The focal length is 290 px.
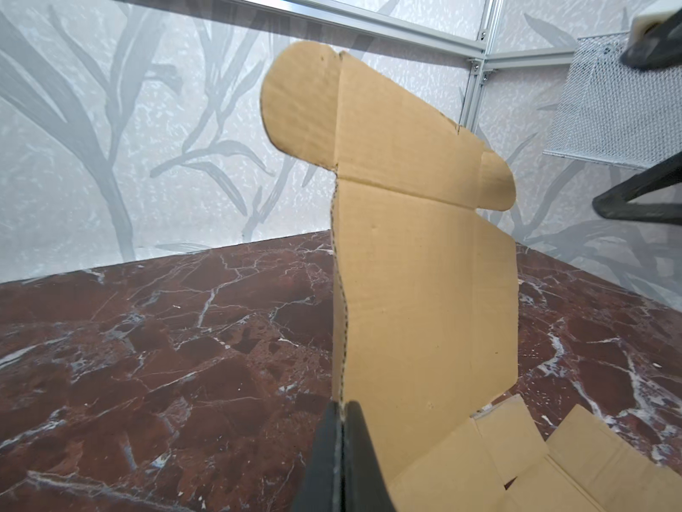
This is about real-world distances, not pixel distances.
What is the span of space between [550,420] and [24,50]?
29.01 inches

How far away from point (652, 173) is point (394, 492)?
0.781ft

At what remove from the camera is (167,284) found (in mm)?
440

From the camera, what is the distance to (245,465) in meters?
0.234

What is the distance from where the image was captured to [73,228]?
0.466 meters

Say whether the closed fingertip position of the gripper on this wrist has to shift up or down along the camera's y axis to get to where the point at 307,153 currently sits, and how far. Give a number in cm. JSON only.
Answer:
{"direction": "up", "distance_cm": 8.6}

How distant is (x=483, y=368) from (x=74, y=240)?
1.992ft

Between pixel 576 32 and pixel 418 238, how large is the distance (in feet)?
2.362

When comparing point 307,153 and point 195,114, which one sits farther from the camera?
point 195,114

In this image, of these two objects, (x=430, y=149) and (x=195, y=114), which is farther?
(x=195, y=114)

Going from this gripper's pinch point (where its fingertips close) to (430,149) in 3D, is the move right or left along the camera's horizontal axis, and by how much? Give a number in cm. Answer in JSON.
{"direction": "right", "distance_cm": 5.1}

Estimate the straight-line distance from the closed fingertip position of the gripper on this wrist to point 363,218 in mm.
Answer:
77

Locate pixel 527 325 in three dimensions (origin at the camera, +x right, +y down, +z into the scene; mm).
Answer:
(269, 94, 410)

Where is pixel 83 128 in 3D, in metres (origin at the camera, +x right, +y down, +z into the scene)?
(-0.378, -0.176, 0.428)

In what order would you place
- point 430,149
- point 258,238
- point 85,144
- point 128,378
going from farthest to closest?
point 258,238 > point 85,144 > point 128,378 > point 430,149

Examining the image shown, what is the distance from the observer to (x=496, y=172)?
21.8cm

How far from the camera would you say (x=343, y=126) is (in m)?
0.119

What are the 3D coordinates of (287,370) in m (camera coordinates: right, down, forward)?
(-0.058, 0.116, 0.316)

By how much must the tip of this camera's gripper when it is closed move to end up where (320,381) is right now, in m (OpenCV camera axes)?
(-0.022, 0.074, 0.213)

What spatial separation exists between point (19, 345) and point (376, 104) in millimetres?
446

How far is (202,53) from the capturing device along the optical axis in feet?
1.523

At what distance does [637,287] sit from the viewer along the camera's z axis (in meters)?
0.548

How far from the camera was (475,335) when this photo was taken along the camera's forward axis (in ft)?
0.710

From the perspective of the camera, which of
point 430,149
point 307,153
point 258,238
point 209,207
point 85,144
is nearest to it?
point 307,153

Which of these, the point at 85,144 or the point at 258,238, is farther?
the point at 258,238

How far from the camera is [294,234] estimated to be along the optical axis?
666 millimetres

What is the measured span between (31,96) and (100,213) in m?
0.161
